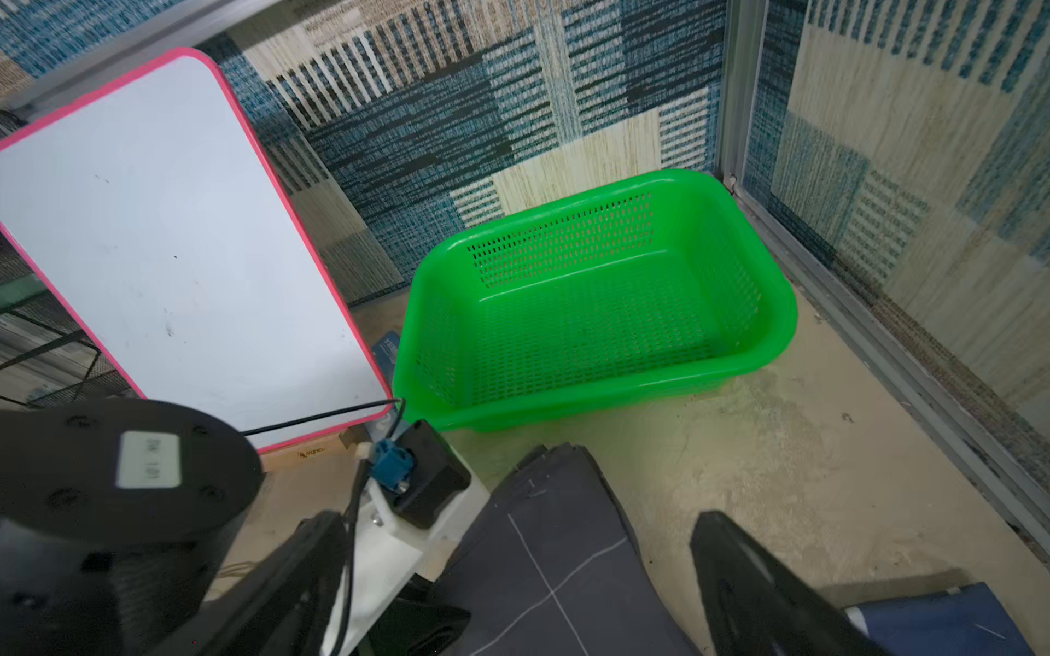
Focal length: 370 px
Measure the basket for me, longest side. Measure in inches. Approximately 14.8 in.
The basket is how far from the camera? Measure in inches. Approximately 19.0 in.
